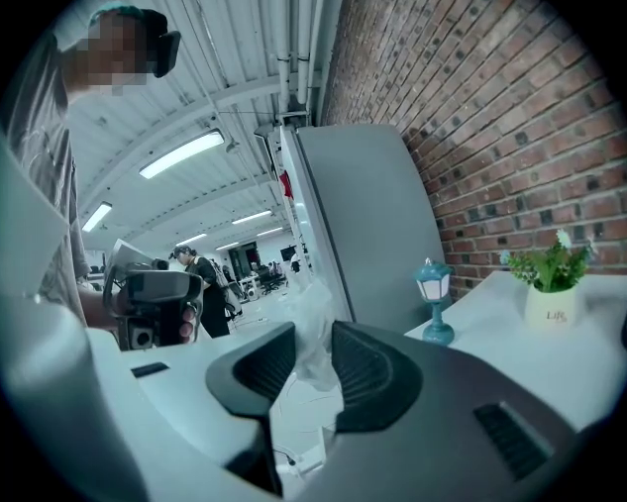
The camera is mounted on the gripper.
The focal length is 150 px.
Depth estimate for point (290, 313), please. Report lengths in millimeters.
Approx. 104 mm
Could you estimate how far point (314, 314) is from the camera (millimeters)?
Approx. 100 mm
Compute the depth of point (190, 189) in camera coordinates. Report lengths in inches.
Approx. 97.9 in
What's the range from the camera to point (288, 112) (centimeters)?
Approx. 128.8 cm
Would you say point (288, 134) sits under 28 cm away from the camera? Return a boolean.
False
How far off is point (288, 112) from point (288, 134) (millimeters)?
Approx. 1371 mm
